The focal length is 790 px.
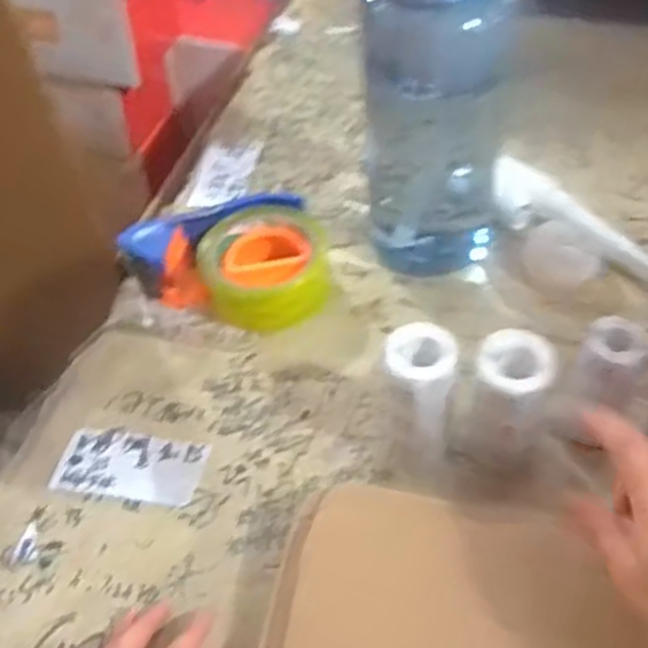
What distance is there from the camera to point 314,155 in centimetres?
81.6

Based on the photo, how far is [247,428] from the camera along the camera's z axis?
59.1cm

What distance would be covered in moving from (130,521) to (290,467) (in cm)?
11.2

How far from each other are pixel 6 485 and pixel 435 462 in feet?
0.988

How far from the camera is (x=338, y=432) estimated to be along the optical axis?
0.580 m

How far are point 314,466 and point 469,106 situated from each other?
0.297 meters

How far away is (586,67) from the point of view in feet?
2.887

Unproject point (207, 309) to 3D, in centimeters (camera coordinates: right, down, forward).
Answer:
(-9.3, -1.0, 67.5)

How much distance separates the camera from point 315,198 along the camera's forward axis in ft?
2.532

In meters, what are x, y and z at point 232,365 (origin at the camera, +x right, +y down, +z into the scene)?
(-0.069, 0.034, 0.635)

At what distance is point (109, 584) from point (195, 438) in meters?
0.117

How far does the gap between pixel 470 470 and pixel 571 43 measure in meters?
0.597

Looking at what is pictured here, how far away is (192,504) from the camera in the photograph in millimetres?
552

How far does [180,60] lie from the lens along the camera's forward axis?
1.176 m

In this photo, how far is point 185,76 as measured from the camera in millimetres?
1188

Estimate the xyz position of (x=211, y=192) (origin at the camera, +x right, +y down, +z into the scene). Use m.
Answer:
(-0.103, -0.124, 0.793)

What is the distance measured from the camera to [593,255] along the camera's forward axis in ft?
2.147

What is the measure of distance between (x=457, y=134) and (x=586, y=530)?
339 mm
